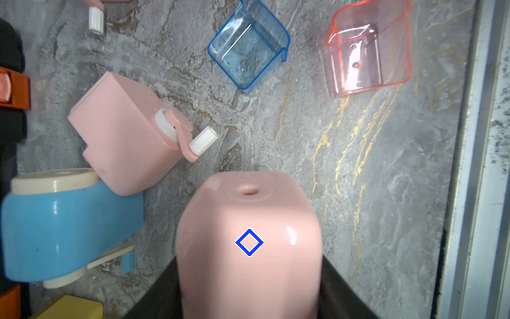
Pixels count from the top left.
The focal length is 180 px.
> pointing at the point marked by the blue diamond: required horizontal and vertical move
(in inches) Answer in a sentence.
Move 0.0 inches to the left and 1.4 inches up to align with the point marked by the blue diamond.
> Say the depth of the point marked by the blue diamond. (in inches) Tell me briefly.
It's about 2.4 inches away.
